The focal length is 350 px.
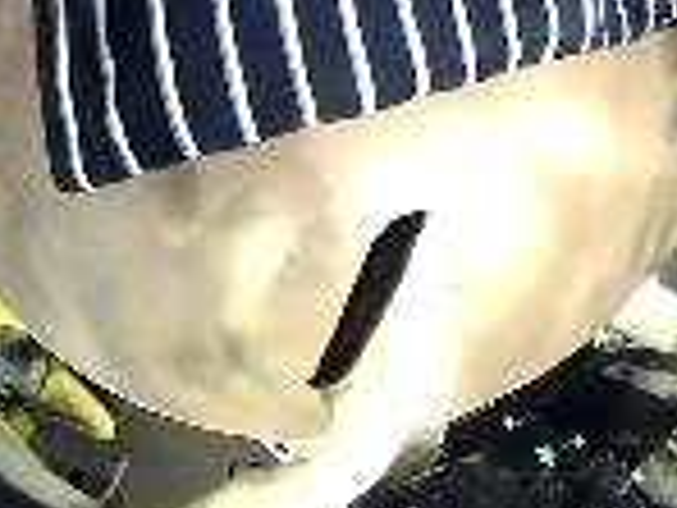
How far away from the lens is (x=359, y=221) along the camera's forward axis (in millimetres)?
198

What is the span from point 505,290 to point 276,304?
0.17m

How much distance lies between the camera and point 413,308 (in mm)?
244

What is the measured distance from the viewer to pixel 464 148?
0.18 meters

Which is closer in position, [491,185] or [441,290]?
[491,185]

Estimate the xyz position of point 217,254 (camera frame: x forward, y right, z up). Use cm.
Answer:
(19.5, -6.4, -0.3)

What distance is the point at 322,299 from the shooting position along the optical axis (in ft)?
0.73

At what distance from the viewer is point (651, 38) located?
0.530 ft

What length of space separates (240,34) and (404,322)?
201 mm

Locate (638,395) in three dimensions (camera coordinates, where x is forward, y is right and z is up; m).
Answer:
(0.431, 0.423, -0.279)

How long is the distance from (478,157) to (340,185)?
83mm

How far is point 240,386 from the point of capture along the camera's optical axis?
254 mm

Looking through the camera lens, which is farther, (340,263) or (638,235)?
(638,235)

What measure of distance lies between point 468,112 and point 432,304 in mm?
135

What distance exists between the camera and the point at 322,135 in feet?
0.55

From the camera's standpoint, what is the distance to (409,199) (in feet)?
0.64

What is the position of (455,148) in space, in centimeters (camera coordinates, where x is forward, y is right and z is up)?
(18.4, 6.5, 5.7)

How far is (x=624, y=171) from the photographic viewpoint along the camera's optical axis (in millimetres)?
228

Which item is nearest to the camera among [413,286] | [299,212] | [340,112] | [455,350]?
[340,112]

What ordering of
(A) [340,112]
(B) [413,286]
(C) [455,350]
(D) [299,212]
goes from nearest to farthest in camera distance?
(A) [340,112]
(D) [299,212]
(B) [413,286]
(C) [455,350]

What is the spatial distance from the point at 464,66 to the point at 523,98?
0.185 feet

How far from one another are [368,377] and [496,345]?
0.11 metres

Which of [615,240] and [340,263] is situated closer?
[340,263]
